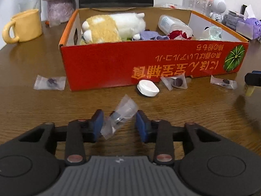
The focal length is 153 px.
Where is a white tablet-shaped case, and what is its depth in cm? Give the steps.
Position in the image: (148, 88)
Edges: (139, 81), (156, 95)
Apparent span = sqrt((156 - 139)**2 + (95 - 81)**2) = 22 px
Physical span ~ 2.9 cm
Depth = focal length * physical span / apparent span = 153 * 2.9 / 22 = 20.2 cm
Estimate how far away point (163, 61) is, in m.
0.20
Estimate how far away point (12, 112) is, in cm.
17.1
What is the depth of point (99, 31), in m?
0.23
